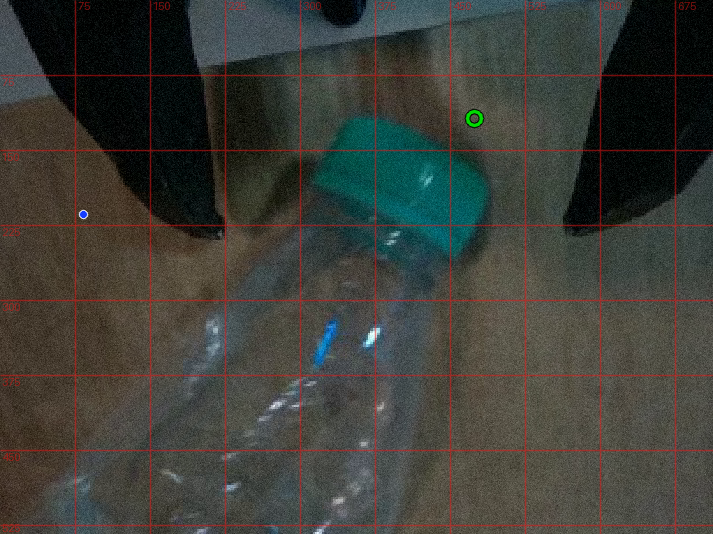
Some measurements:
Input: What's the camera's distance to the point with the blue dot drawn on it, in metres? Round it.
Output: about 0.12 m
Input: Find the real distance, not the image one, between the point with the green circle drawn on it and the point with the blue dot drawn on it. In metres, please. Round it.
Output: about 0.08 m
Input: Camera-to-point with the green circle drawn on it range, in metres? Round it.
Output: about 0.13 m
